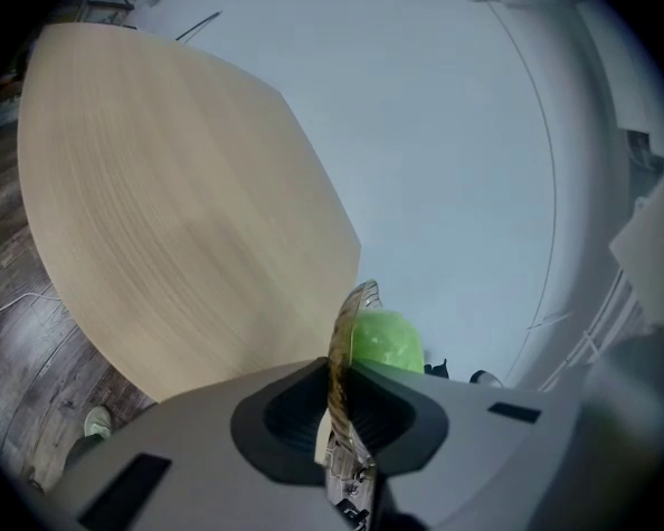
What is the depth value of pixel 455,332 in centimeters? Digits only. 124.2
How much distance separates the camera from pixel 448,333 in centimeters? Digits only. 126.8
Say how far pixel 443,309 is from pixel 334,186. I need it in centimeters. Digits only. 116.3
Please estimate how far pixel 205,231 lies from pixel 475,240. I need it in centimeters. Digits only. 121.3
What depth would a depth sensor at the camera report for pixel 475,240 in centimeters? Digits only. 83.0
